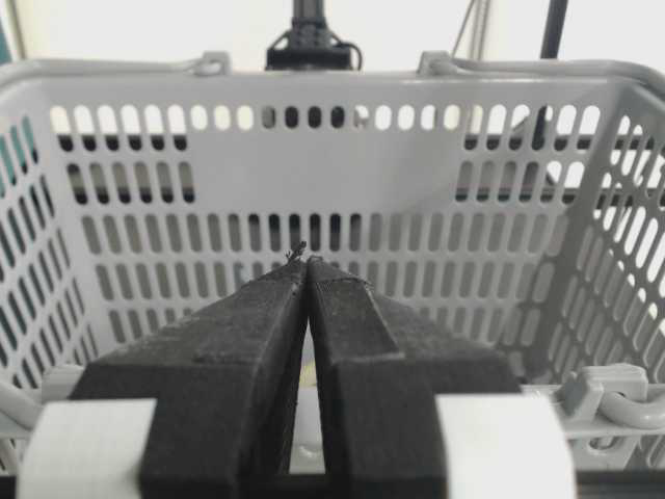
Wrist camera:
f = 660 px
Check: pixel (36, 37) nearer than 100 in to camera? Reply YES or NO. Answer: YES
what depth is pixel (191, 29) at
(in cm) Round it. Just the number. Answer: 110
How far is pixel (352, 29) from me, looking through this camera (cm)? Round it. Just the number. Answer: 112
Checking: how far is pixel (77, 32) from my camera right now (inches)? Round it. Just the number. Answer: 44
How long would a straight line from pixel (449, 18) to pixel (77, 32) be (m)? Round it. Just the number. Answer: 0.63
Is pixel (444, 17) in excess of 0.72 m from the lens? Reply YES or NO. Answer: YES
